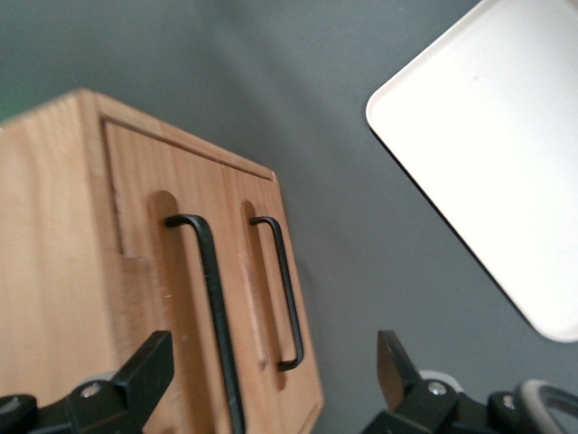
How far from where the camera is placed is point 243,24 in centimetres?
53.6

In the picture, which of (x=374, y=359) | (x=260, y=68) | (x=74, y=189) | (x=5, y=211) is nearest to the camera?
(x=74, y=189)

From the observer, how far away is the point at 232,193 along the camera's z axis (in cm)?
36.7

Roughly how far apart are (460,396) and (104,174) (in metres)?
0.213

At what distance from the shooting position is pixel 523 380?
0.412 m

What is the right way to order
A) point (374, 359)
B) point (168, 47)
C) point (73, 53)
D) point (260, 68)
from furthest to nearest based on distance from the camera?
point (73, 53)
point (168, 47)
point (260, 68)
point (374, 359)

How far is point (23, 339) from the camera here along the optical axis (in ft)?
0.721

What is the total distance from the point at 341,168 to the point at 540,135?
240mm

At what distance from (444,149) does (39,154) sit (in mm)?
421

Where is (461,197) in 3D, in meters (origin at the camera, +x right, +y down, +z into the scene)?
(0.212, -0.025, 0.435)

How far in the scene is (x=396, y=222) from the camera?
462 mm

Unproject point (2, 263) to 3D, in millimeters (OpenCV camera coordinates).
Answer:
(-195, 31, 231)

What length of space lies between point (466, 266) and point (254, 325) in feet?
0.900

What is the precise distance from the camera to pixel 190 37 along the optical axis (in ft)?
1.862

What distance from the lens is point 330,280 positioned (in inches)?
19.32

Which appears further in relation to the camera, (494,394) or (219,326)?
(219,326)

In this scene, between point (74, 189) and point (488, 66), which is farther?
point (488, 66)

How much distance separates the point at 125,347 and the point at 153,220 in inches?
3.39

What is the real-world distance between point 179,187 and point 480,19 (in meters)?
0.421

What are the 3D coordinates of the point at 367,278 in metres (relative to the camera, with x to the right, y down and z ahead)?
(0.101, 0.084, 0.474)

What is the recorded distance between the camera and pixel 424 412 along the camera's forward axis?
85 millimetres

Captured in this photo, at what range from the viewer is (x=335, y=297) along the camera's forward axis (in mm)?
488

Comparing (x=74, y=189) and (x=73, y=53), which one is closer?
(x=74, y=189)
